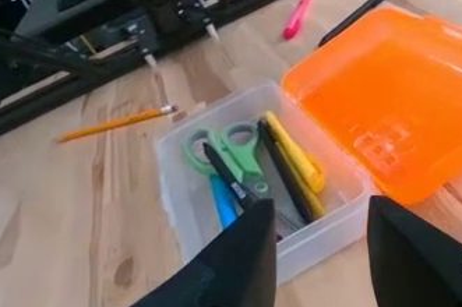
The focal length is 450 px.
Input: I need to line up with the lid at pixel (418, 94). How far sideways (centimetres)? Just the number. Use signs: + is right.
Output: 11.0
Input: remaining gripper advance to the lid at pixel (418, 94) (centimetres)? Just the number.
Output: 28.0
